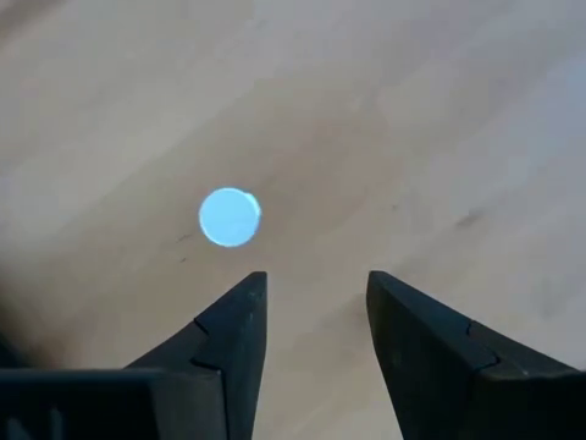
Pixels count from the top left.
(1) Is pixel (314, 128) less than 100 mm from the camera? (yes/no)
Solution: no
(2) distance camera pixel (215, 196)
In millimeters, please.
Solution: roughly 176 mm
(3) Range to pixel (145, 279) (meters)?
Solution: roughly 0.237 m
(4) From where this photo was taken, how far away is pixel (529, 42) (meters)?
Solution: roughly 0.250 m
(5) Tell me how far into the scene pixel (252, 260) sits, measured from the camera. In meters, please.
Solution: roughly 0.244 m
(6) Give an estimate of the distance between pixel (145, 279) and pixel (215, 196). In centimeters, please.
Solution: roughly 9.4 cm
